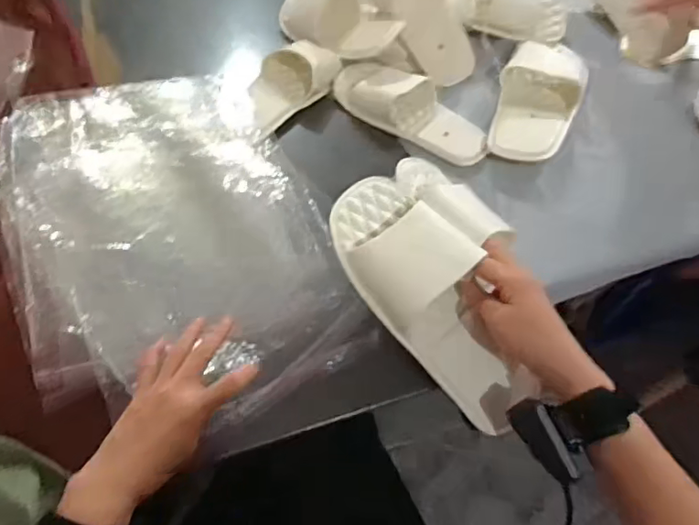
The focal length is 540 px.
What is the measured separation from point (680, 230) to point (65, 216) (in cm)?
68.9

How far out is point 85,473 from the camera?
42.6 cm

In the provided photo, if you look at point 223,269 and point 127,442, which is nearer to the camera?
point 127,442

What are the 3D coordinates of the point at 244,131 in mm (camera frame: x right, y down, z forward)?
(-136, -168, 684)

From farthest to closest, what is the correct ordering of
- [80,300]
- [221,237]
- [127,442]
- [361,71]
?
[361,71] → [221,237] → [80,300] → [127,442]

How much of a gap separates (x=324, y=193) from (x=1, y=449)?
0.42m

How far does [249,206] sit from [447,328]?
0.890ft

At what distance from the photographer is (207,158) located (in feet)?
2.17

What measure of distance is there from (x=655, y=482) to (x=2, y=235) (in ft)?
2.22

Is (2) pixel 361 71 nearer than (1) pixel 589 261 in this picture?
No

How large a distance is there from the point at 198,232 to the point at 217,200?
4.8 cm

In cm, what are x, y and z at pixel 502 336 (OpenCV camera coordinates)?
(13.7, 6.7, 50.2)

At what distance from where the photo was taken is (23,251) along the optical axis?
22.33 inches

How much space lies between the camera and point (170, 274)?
0.58 m

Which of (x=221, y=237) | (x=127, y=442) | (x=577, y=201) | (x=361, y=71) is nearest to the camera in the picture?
(x=127, y=442)

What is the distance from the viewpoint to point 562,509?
1.00m

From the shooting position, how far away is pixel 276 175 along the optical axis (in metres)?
0.65

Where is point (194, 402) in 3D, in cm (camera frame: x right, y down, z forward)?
(-13.3, 12.0, 45.4)

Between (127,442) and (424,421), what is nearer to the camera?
(127,442)

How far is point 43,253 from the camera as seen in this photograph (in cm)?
55.7

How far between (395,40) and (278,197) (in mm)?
295

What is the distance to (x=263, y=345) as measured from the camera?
1.815ft

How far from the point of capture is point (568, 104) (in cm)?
74.4
